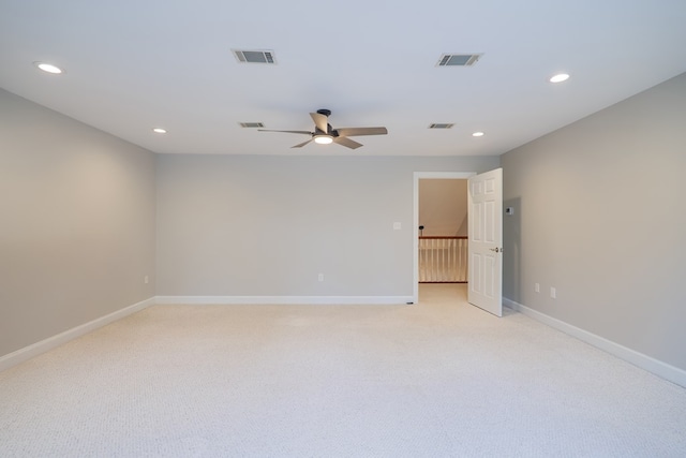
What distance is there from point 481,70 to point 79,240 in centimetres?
451

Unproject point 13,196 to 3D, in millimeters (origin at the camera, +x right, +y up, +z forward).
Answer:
(-3044, 297, 2924)

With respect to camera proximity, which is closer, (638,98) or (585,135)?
(638,98)

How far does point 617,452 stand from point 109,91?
180 inches

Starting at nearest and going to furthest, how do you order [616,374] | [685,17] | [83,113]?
[685,17] → [616,374] → [83,113]

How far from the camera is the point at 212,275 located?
5.21 metres

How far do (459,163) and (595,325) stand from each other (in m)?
2.97

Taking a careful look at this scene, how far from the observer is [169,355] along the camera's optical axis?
10.3ft

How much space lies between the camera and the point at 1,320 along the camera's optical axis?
2811 millimetres

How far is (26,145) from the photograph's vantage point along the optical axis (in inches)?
119

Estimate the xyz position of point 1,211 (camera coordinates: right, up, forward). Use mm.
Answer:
(-3043, 153, 2822)

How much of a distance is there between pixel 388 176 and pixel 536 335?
3048 mm

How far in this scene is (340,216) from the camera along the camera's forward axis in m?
5.30

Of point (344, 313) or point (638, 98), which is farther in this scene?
point (344, 313)

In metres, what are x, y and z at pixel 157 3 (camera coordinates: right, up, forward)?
(-1.02, 1.24, 1.74)

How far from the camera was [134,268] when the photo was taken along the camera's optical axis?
4.66 meters

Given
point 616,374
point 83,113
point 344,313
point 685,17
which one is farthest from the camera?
point 344,313

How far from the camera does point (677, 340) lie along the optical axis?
2.59m

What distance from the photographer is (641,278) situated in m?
2.88

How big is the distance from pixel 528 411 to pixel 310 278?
142 inches

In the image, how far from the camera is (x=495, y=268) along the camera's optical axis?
455 centimetres

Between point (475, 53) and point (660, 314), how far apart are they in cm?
272

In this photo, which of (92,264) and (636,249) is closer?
(636,249)
